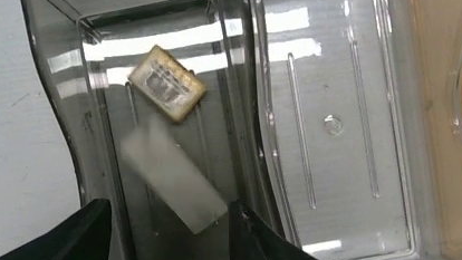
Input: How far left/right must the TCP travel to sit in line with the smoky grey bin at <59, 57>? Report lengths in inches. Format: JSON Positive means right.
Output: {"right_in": -1.8}
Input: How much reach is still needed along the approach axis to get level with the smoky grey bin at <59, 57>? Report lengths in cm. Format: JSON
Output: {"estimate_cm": 6.2}
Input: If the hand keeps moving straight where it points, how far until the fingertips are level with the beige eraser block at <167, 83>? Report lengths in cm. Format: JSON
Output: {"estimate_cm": 7.8}
